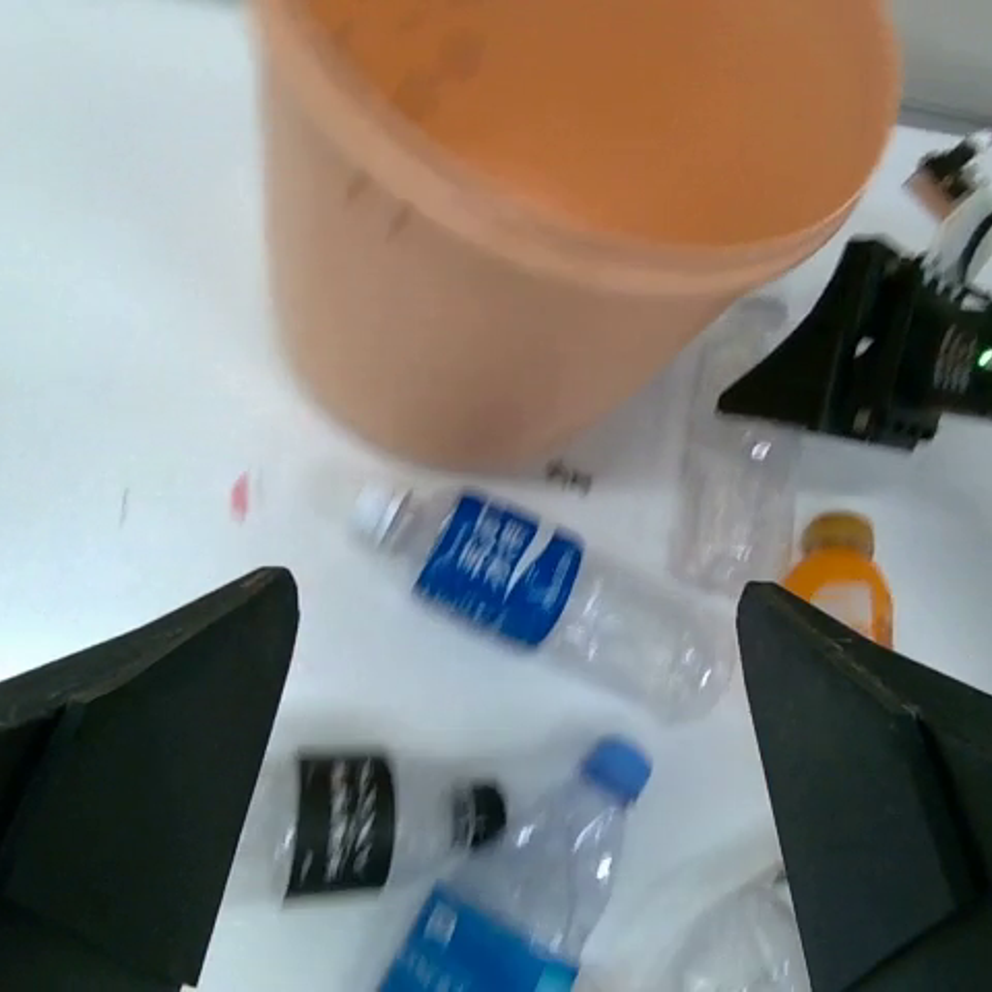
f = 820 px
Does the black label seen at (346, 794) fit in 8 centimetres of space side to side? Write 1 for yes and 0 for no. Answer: 1
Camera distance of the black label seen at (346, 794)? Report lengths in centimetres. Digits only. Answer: 33.4
